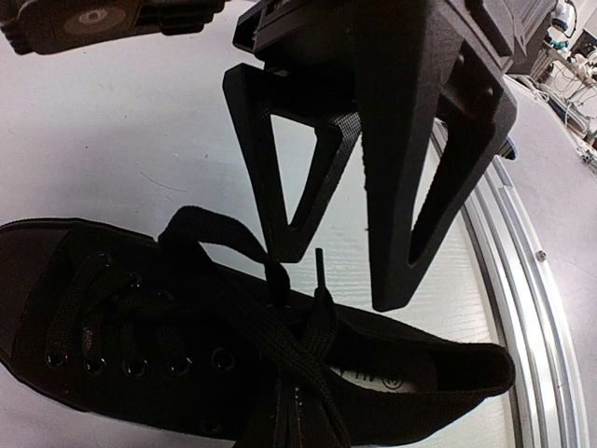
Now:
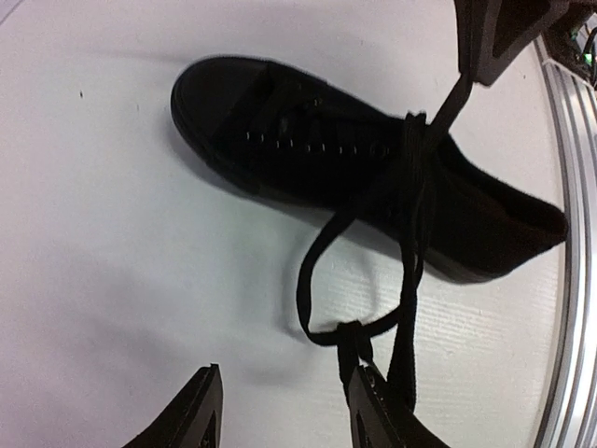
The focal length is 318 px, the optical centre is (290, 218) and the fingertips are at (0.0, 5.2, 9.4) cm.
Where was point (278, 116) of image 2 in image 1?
[78, 323]
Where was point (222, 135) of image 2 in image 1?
[20, 354]
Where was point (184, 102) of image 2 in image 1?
out of view
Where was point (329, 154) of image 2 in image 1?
[156, 374]
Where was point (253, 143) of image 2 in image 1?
[57, 364]
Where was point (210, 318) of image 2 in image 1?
out of view
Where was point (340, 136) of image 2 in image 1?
[165, 347]
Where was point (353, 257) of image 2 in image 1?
out of view
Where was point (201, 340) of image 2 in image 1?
out of view
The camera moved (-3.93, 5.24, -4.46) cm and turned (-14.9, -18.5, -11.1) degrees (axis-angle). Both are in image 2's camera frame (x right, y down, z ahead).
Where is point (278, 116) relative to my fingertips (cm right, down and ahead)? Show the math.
In image 1: (78, 323)
Lens distortion: too large to triangulate
Depth by eye: about 16.4 cm
Right of the camera = (x - centre x) * depth / focal length = (278 - 290) * 16.4 / 318 = -0.6 cm
Down from the camera = (y - centre y) * depth / focal length = (116 - 218) * 16.4 / 318 = -5.3 cm
Offset = (right, down, depth) - fingertips = (-0.6, -5.3, 16.4) - (0.0, 5.2, 9.4) = (-0.6, -10.5, 7.0) cm
Between the fingers? no
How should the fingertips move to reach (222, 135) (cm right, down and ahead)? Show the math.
In image 1: (20, 354)
Lens distortion: too large to triangulate
Depth by eye: about 16.6 cm
Right of the camera: about -3.7 cm
Down from the camera: about -4.5 cm
Offset = (right, down, depth) - fingertips = (-3.7, -4.5, 16.6) - (0.0, 5.2, 9.4) = (-3.7, -9.7, 7.2) cm
Between the fingers? no
